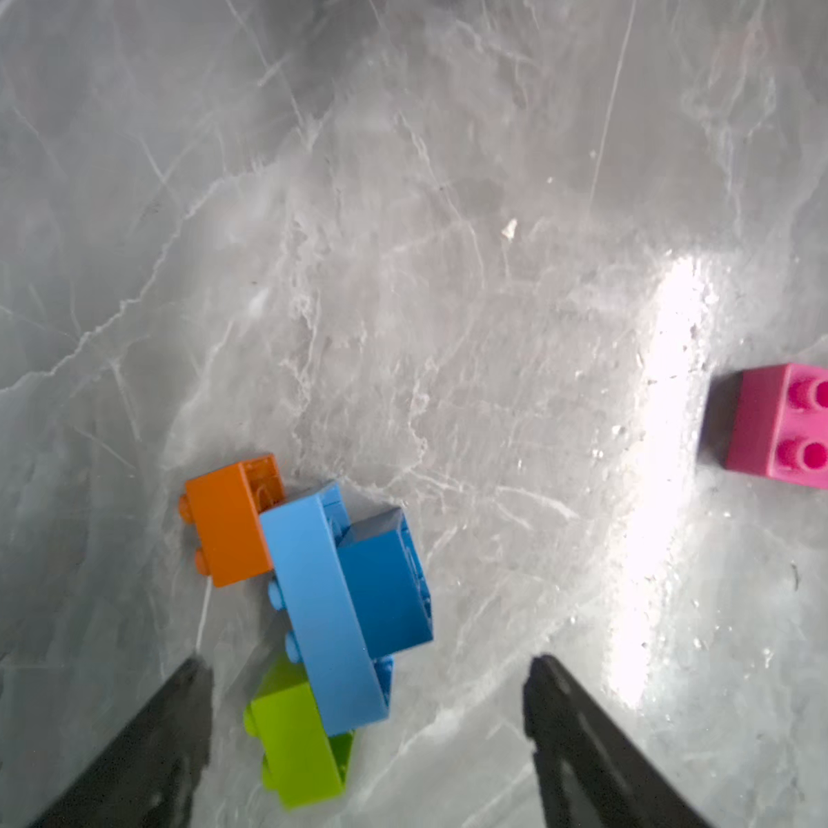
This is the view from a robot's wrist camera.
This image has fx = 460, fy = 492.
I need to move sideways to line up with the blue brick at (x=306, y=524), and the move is two centimetres left.
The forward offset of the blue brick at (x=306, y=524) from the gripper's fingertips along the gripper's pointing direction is five centimetres.
